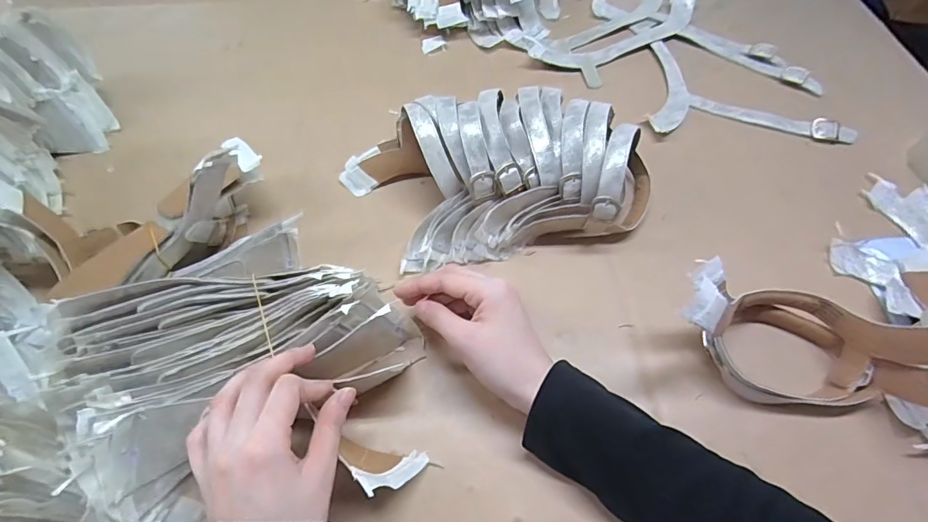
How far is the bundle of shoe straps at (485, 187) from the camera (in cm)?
44.6
